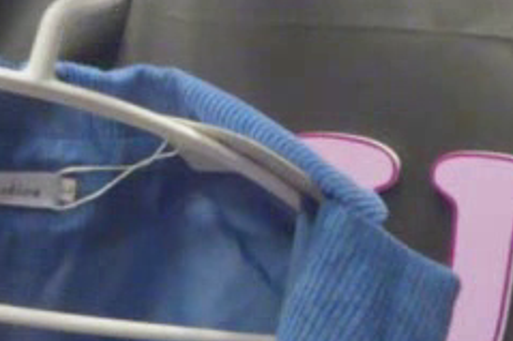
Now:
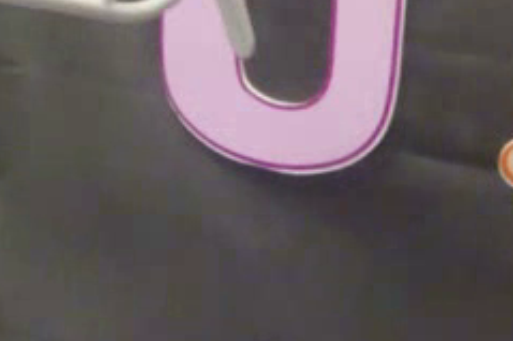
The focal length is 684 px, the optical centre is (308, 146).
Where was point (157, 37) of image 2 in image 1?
hidden
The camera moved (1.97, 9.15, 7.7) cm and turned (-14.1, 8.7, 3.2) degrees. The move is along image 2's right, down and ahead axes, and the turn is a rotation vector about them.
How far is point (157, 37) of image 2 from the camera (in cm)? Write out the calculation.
Same point in image 1: hidden, so can't triangulate
Estimated depth ≈ 68.2 cm
